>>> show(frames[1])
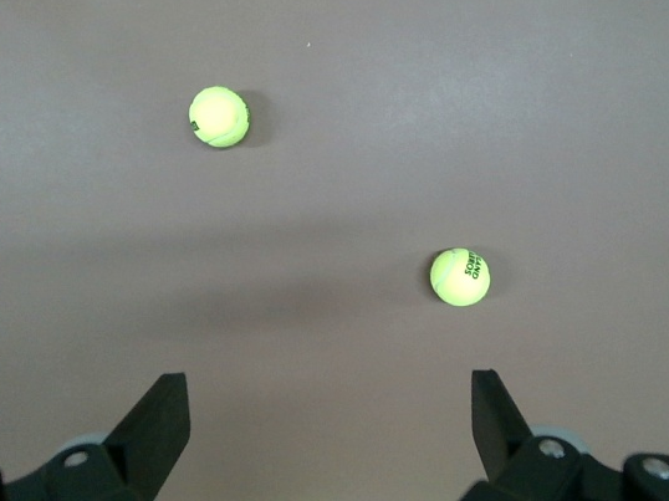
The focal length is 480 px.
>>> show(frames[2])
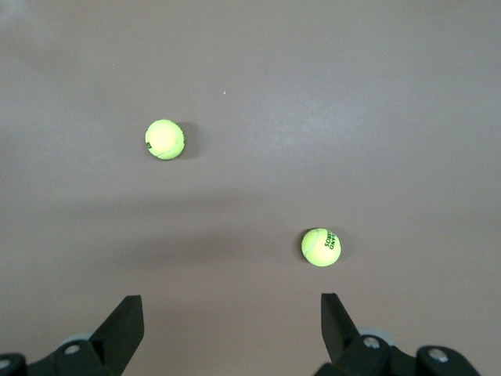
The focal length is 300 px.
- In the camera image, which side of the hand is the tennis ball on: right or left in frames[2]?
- left
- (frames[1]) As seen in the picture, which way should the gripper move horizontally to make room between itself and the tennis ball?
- left
